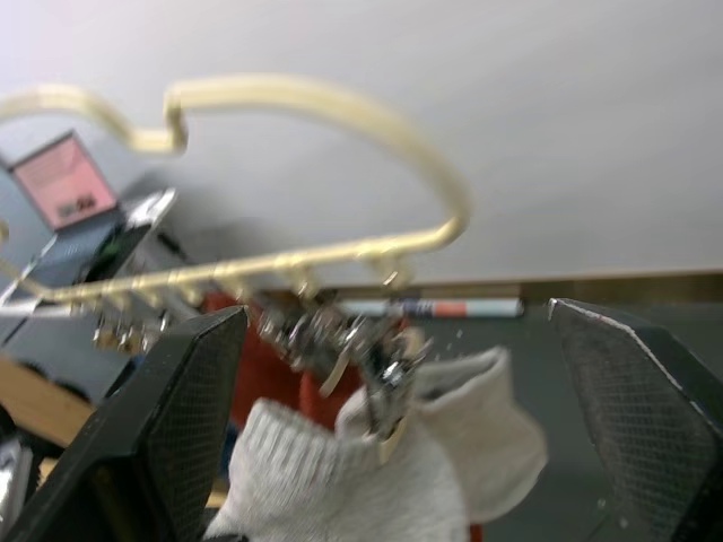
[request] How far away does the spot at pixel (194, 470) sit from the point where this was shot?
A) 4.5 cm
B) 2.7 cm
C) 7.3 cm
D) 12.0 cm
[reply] C
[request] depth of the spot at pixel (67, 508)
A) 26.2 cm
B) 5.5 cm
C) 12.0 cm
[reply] B
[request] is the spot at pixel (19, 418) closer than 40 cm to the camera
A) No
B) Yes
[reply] A
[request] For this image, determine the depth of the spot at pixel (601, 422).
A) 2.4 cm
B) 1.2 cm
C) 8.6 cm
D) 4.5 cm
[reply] C
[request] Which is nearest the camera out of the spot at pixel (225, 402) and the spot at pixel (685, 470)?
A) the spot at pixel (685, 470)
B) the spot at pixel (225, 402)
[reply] A
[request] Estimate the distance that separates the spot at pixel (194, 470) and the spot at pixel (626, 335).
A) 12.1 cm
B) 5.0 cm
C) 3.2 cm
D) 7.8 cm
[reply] D
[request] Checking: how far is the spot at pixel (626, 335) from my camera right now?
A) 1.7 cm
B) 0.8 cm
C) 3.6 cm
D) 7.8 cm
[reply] D
